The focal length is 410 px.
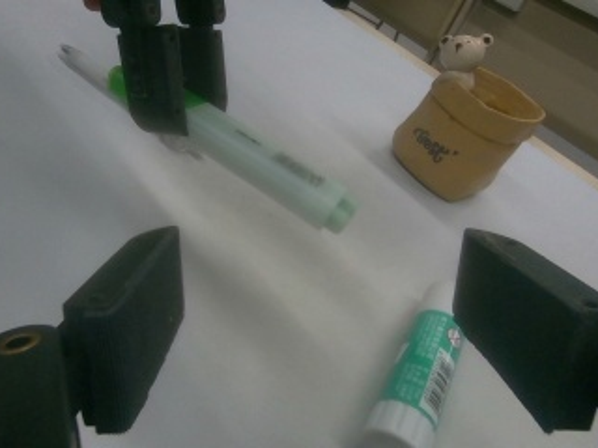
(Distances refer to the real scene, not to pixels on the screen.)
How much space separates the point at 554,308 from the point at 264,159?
118 millimetres

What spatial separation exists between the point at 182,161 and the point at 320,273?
0.113 m

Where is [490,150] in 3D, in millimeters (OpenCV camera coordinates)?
(132, -51, 286)

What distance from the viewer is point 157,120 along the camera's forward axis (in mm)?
163

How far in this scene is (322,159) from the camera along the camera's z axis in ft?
1.013

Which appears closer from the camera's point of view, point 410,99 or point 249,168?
point 249,168

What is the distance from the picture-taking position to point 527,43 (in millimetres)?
1536

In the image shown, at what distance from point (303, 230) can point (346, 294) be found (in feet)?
0.158

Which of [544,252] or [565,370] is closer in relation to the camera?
[565,370]

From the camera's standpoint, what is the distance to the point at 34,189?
0.674 ft

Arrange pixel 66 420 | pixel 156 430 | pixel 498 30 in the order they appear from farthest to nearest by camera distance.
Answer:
pixel 498 30
pixel 156 430
pixel 66 420

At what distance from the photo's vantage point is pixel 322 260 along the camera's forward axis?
0.236 metres

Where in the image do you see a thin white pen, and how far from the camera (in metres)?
(86, 64), 0.286 metres

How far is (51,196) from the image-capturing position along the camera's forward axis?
0.206 m

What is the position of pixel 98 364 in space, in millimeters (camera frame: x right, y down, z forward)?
(-33, 23, 64)

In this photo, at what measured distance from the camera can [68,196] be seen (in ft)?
0.687

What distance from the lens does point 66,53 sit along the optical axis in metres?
0.290

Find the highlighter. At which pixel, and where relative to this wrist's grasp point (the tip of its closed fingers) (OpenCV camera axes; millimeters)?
[260,159], offset (-20, -33, 53)

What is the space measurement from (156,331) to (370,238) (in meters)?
0.198
